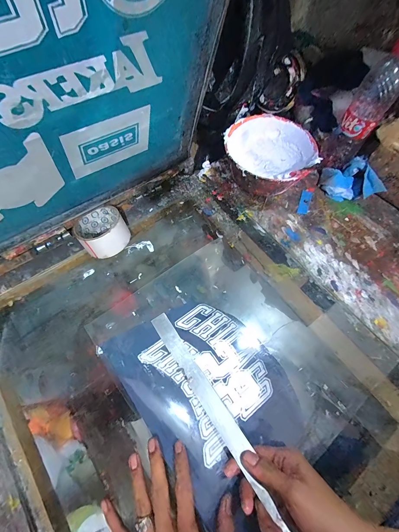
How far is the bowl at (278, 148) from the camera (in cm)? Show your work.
Edge pixels: (225, 131), (320, 163)
Physical size ≈ 20.0 cm
Apparent size = √((320 - 225)² + (163 - 131)²) = 100 px
Focal length ≈ 250 px
Depth = focal length · physical size / apparent size = 250 · 20.0 / 100 = 50.0 cm
